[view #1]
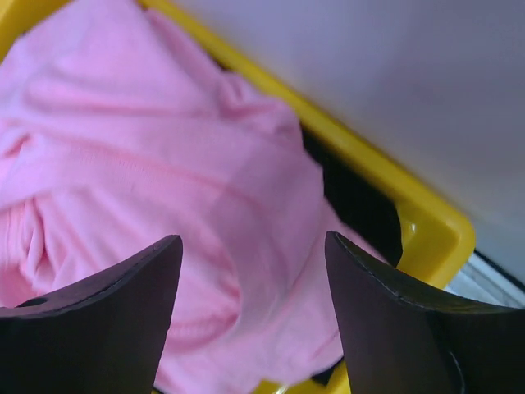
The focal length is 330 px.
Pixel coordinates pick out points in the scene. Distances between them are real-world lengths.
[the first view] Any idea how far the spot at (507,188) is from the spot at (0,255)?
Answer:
The distance is about 0.284m.
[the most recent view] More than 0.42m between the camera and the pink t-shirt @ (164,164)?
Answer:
Nope
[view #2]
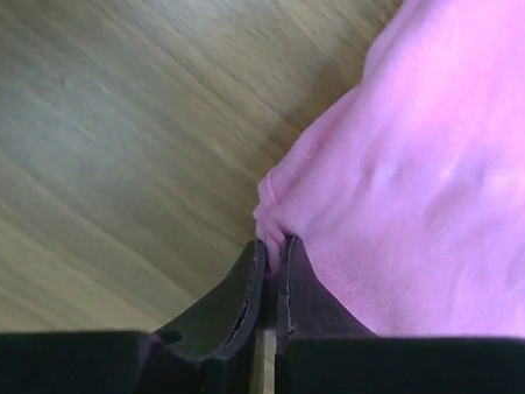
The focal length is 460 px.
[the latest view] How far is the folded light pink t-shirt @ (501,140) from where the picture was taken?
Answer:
The camera is 0.143m from the folded light pink t-shirt @ (501,140).
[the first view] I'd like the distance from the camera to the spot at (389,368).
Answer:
Depth: 0.074m.
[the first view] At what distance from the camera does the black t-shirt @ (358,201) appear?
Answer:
Somewhere near 0.236m.
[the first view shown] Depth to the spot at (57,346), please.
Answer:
Roughly 0.060m from the viewpoint.
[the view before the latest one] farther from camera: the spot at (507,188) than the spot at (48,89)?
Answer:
Nope
